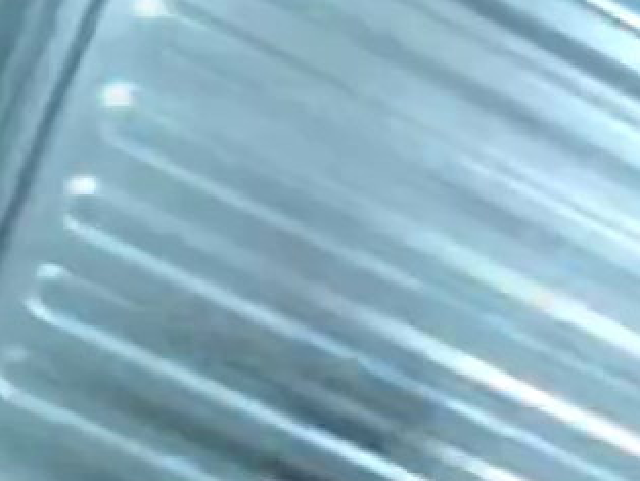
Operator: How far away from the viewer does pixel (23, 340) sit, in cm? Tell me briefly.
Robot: It's 16.5 cm away.
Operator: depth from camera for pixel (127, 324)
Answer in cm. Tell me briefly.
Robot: Depth: 16.3 cm.
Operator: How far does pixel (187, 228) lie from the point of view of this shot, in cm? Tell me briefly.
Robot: Roughly 15.8 cm.
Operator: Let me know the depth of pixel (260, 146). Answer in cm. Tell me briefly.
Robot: About 15.4 cm from the camera.
